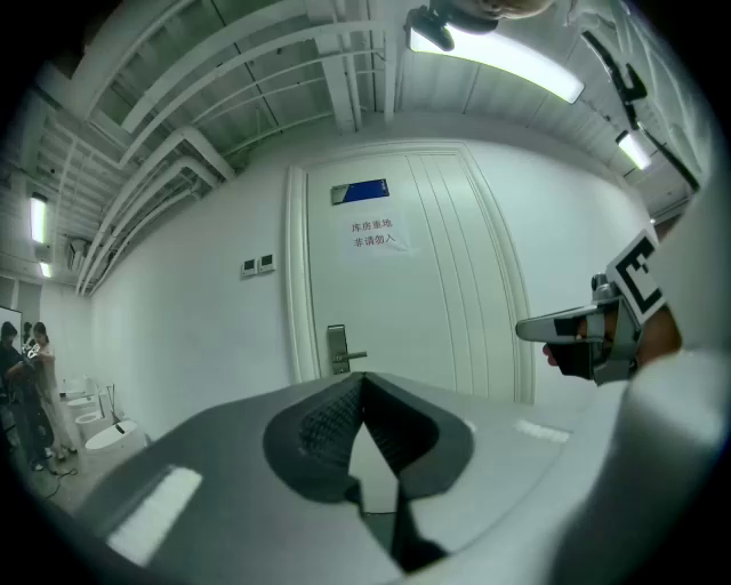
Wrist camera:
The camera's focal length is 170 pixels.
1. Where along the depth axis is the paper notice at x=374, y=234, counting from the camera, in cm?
73.9cm
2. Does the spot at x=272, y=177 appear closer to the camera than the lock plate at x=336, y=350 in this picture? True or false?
false
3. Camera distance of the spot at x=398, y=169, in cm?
78.6cm
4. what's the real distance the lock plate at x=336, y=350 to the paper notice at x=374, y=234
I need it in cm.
51.6cm
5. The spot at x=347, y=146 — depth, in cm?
84.3cm
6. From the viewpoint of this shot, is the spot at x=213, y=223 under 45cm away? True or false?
false
